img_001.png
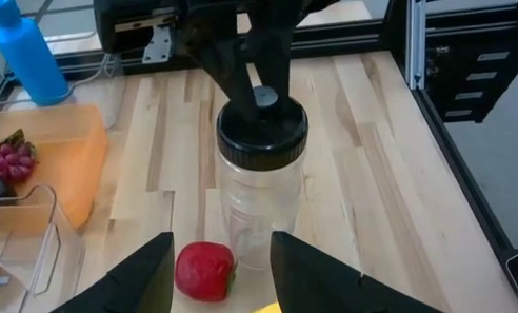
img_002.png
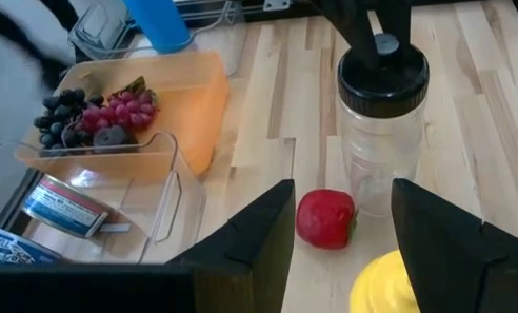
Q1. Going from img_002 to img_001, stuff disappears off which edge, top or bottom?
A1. Bottom.

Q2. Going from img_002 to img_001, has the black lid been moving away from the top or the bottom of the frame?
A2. The top.

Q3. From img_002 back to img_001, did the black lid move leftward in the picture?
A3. Yes.

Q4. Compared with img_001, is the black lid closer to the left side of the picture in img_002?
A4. No.

